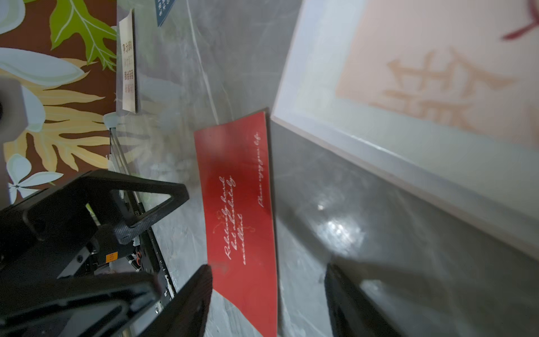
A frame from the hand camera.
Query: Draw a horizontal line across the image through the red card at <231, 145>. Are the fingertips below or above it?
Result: Below.
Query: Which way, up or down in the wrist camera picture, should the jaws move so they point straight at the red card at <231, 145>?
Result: Up.
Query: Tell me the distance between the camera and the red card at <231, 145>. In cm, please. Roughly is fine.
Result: 15 centimetres.
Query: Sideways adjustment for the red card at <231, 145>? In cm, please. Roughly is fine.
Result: 3 centimetres left.
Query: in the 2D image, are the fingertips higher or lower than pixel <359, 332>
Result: Higher.
